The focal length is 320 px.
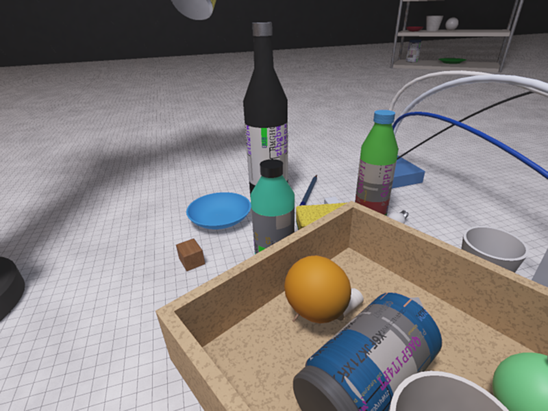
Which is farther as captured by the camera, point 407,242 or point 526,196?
point 526,196

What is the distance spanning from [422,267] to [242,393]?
0.257 m

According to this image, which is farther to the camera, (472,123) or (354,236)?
(472,123)

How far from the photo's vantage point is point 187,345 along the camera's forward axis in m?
0.274

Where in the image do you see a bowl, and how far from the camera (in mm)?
(218, 210), 596 mm

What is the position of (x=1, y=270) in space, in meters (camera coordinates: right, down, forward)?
(-0.355, 0.085, 0.423)

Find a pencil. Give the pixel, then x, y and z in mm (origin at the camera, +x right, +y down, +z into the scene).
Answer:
(309, 191), at (69, -28, 637)

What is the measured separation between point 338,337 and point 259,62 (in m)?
0.414

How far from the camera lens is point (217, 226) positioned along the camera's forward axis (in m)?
0.519

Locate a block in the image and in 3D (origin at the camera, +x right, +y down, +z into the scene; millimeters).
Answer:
(190, 254), at (-116, 68, 452)

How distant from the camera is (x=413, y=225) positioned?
54.5 cm

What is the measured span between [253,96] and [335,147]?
15.57 inches

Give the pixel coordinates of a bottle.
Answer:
(264, 109)

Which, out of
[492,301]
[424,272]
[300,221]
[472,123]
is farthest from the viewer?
[472,123]

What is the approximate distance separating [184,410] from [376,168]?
39.9 cm

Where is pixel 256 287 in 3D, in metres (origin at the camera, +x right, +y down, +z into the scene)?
(-0.020, 0.095, 0.378)

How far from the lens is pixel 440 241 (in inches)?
15.18

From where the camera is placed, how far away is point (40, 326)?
1.272 ft

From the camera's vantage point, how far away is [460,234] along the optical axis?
52.0 centimetres

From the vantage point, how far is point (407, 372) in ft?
0.871

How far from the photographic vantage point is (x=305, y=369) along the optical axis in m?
0.267
